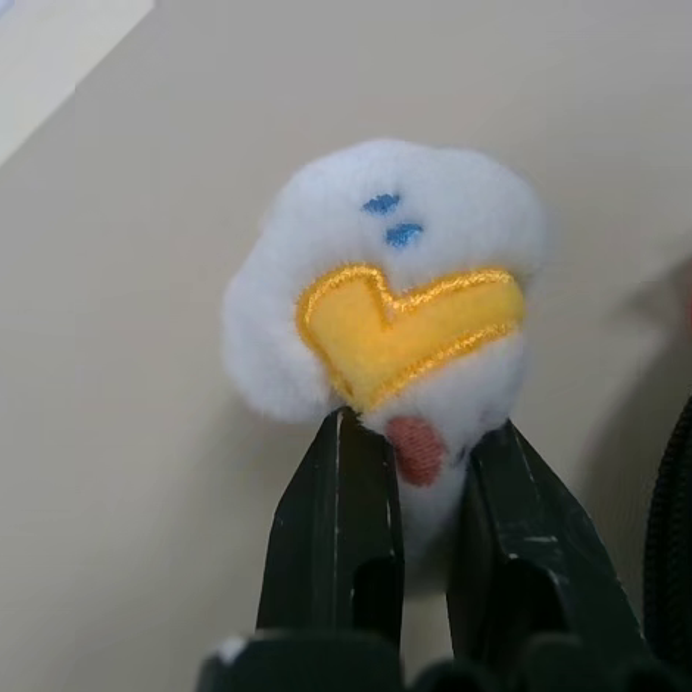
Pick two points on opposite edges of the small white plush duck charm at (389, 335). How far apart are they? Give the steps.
Real size ≈ 4.4 cm
Edge pixels: (244, 263), (515, 398)
Size in the image = sqrt((515 - 244)^2 + (398 - 263)^2) = 303 px
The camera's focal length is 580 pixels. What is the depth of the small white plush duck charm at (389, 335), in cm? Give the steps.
Distance from the camera = focal length * real size / size in the image = 580 * 4.4 / 303 = 8.4 cm
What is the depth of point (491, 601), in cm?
6.5
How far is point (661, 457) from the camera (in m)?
0.110
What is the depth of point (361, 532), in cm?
6.2
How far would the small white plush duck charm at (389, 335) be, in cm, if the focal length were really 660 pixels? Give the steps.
Distance from the camera = focal length * real size / size in the image = 660 * 4.4 / 303 = 9.6 cm
